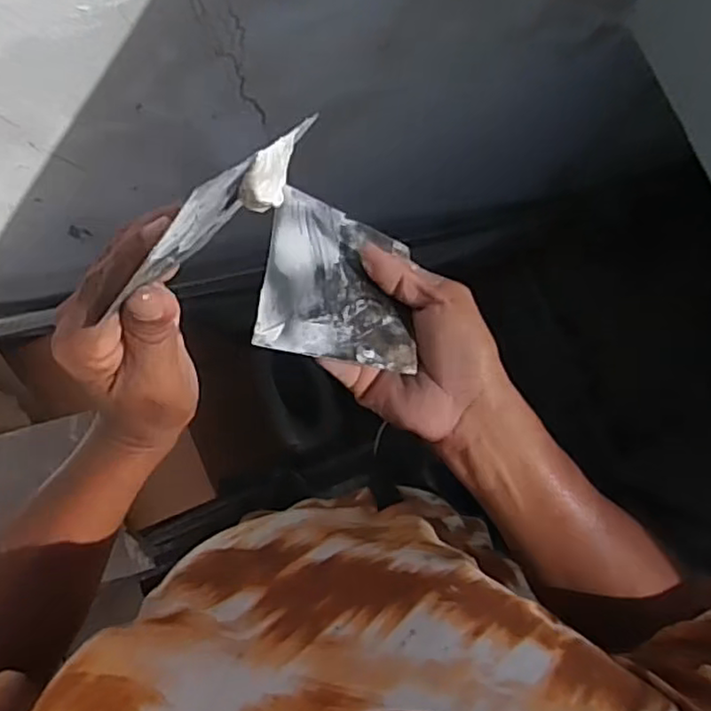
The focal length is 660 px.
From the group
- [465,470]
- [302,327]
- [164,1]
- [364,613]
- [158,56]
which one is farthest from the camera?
[158,56]

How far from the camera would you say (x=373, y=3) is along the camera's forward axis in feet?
2.894

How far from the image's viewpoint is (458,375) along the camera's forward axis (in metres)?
0.374

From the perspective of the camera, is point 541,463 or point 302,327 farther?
point 541,463

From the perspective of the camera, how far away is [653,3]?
1.365 metres

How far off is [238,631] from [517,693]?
13.4 centimetres

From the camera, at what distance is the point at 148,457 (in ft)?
1.203

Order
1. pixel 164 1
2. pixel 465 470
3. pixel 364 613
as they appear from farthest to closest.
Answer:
pixel 164 1, pixel 465 470, pixel 364 613

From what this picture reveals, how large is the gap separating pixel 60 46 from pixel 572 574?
704 millimetres

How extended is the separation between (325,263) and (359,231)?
1.99 inches

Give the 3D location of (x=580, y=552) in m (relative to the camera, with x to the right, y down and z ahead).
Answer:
(0.137, 0.122, 0.407)

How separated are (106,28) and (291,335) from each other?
1.760 ft

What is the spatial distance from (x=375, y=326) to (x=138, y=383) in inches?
5.33

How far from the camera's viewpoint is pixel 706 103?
1.368 metres

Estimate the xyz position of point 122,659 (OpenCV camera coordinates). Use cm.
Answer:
(-10.4, 13.6, 28.5)

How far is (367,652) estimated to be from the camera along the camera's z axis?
0.280 metres

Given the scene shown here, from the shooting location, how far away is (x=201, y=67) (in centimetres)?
84.9

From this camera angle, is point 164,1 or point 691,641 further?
point 164,1

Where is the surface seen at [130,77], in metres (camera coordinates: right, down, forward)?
(-0.281, -0.341, 0.816)

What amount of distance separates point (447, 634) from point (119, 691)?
0.459ft

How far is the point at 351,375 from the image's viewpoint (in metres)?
0.393

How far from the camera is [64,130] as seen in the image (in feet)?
2.778

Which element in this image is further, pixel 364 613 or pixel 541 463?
pixel 541 463
